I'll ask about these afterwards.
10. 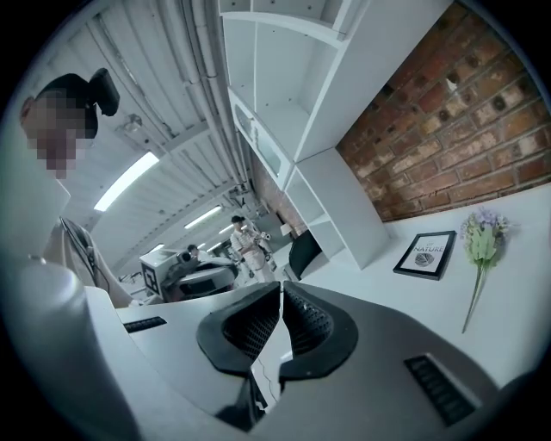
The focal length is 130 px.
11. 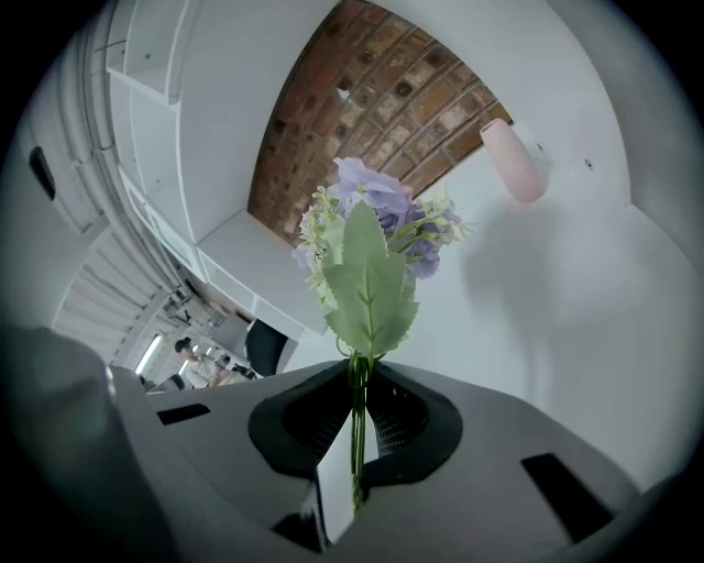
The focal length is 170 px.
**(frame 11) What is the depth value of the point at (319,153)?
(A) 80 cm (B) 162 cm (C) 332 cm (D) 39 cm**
D

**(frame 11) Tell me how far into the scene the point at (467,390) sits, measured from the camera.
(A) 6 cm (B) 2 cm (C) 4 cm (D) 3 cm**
A

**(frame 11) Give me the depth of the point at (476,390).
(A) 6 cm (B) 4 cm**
A

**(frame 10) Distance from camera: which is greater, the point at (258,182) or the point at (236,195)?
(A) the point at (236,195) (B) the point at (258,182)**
A

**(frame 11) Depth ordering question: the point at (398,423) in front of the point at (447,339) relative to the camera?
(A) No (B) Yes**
B

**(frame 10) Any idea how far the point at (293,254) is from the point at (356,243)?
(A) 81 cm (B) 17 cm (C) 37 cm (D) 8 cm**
C

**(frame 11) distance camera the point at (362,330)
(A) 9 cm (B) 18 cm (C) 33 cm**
A

